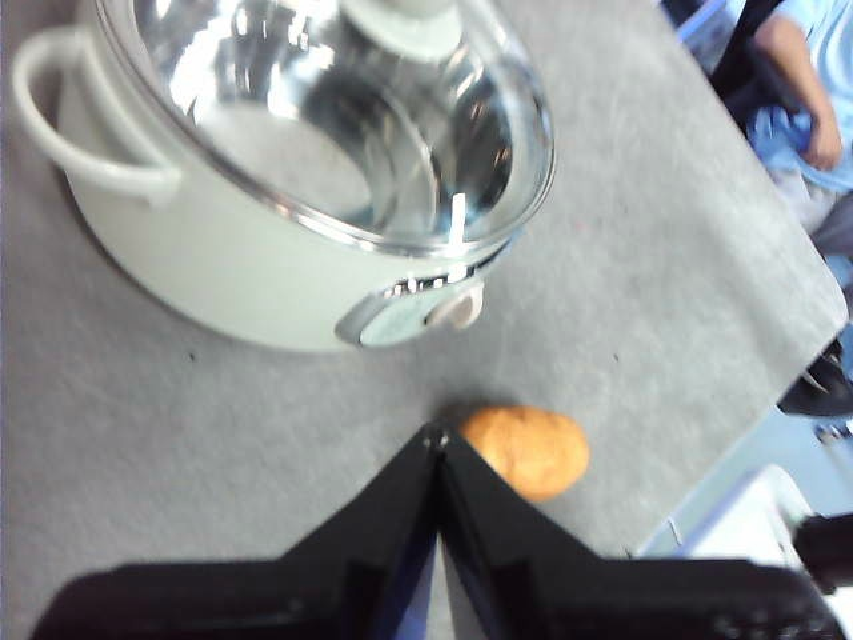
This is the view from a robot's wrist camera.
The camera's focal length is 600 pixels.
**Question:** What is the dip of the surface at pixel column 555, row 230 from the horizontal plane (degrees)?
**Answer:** 0

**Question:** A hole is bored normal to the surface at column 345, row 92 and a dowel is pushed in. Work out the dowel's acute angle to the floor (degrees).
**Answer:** 31

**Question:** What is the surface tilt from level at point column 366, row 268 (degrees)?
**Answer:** 85

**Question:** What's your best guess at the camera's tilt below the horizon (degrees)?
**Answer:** 50

